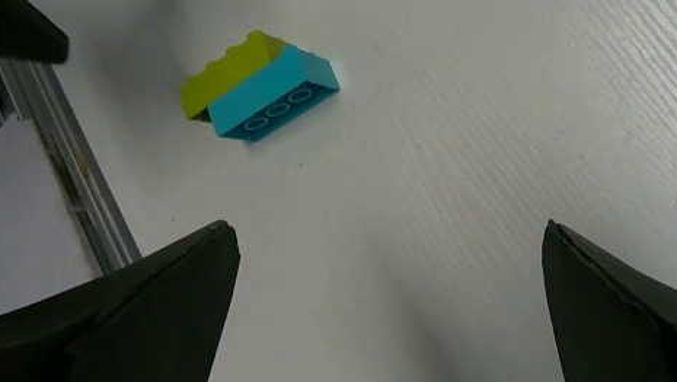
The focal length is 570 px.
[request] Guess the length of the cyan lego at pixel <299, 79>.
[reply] Roughly 2.7 in.
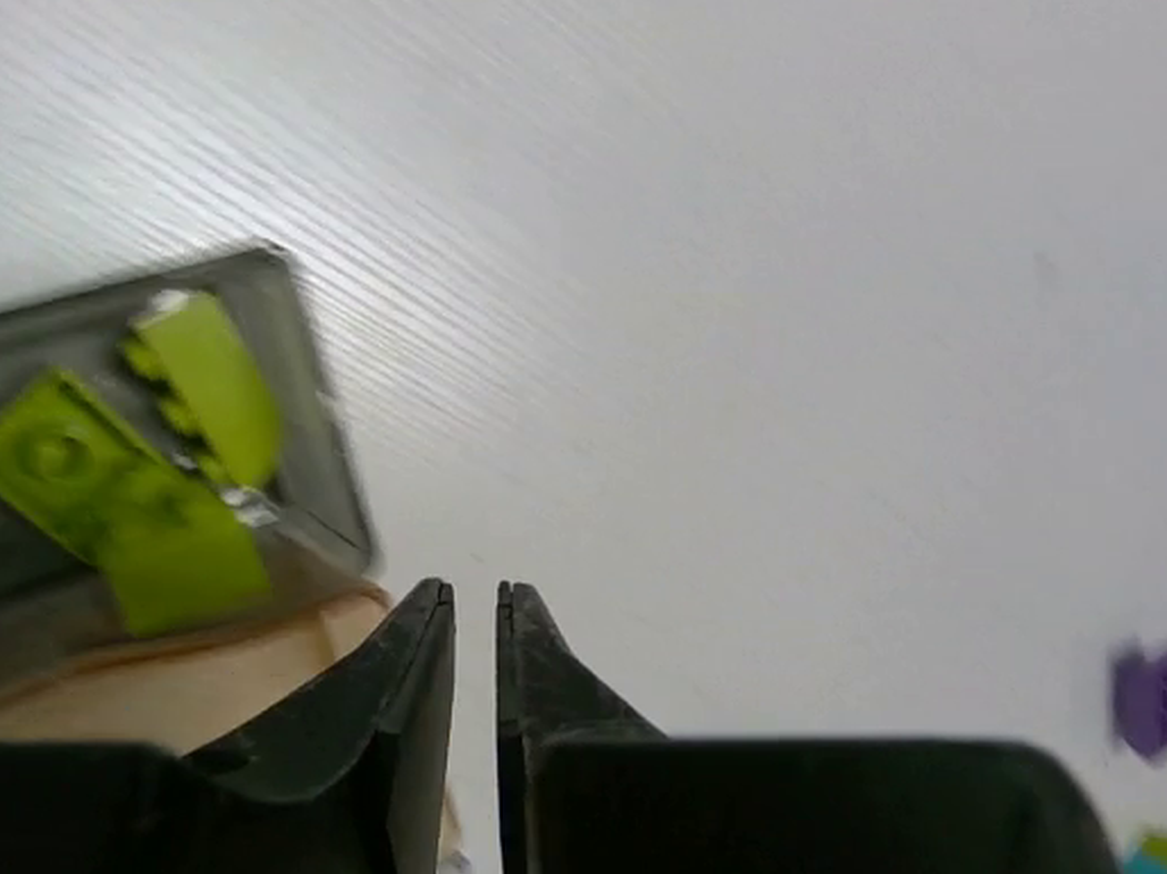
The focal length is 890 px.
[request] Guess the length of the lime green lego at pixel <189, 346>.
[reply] Roughly 1.9 in.
